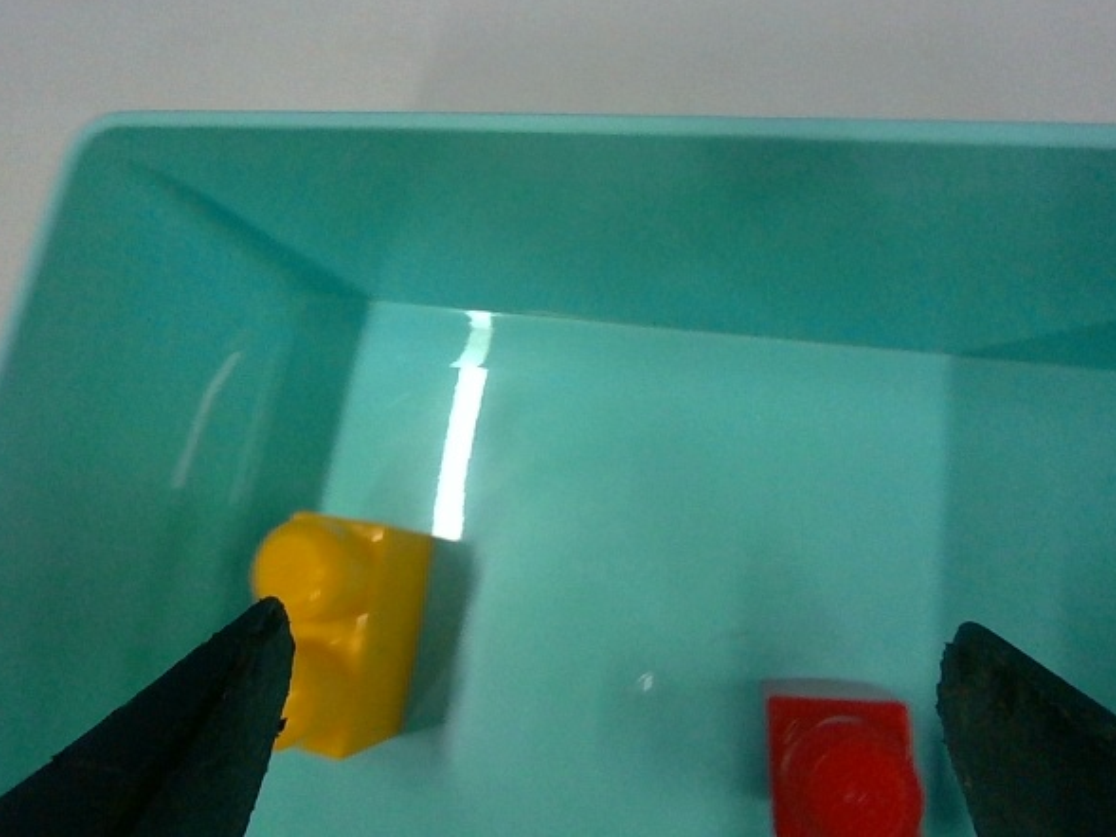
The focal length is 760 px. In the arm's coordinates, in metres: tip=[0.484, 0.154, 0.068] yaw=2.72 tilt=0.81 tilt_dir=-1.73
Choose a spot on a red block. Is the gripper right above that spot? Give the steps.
Red block: at (842, 769)
Spot straight below the gripper: (677, 585)
Error right in the picture ≈ 0.037 m
Error up in the picture ≈ -0.036 m
Picture right, in the arm's axes = (cos(yaw), sin(yaw)) = (cos(2.72), sin(2.72)) = (-0.912, 0.409)
Picture up, in the arm's axes = (-sin(yaw), cos(yaw)) = (-0.409, -0.912)
Move = error right × picture right + error up × picture up = 0.037 × (-0.912, 0.409) + (-0.036) × (-0.409, -0.912) = (-0.019, 0.048) m
New position = tip + move = (0.484, 0.154) + (-0.019, 0.048) = (0.465, 0.202) m
Length of the move = √((-0.019)² + 0.048²) = 0.052 m
Lined up (within 0.02 m)? 0.052 ≥ 0.02, so no
